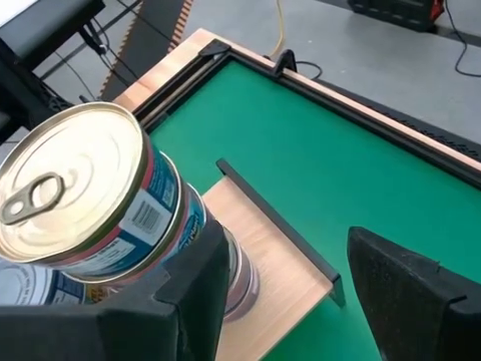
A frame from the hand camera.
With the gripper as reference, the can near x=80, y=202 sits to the left.
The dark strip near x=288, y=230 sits 347 mm from the camera.
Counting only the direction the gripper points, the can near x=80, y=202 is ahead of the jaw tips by 39 mm.
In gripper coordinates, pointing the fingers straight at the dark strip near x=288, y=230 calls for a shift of 18 mm to the right and 114 mm down.
